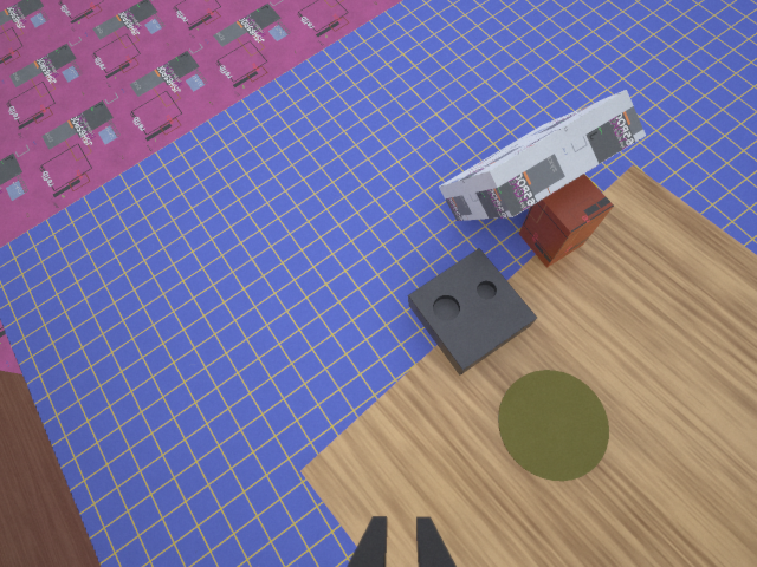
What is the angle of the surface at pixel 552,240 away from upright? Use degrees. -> 0
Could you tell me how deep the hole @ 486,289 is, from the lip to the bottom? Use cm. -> 0.9
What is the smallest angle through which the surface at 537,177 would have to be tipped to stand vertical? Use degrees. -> 60
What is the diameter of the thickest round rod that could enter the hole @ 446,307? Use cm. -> 2.2
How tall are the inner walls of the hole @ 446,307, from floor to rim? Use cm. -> 1.0
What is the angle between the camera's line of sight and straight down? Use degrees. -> 20
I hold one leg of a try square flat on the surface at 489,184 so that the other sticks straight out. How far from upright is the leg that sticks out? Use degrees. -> 89
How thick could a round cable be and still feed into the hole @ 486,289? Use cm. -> 1.6
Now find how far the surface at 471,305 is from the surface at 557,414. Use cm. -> 11.1
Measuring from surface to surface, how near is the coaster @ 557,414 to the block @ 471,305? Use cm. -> 2.9
